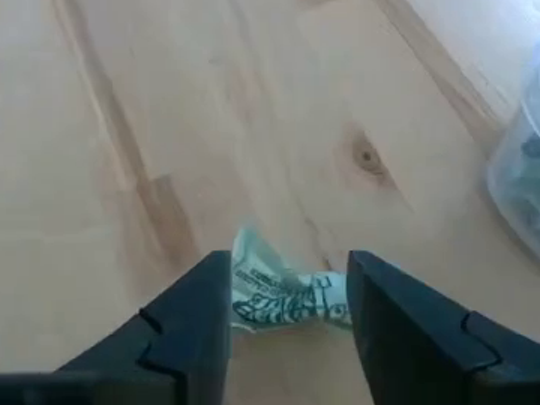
how far away is the spot at 447,326 from the camera in this shot

Looks like 7.3 centimeters.

Has the spot at 425,294 got more than 10 centimeters of space between it and the camera?

no

closest to cam between the spot at 23,105 and the spot at 158,287?

the spot at 158,287

Can you tell how far the spot at 452,161 is from the camera?

It's roughly 15.8 centimeters from the lens.

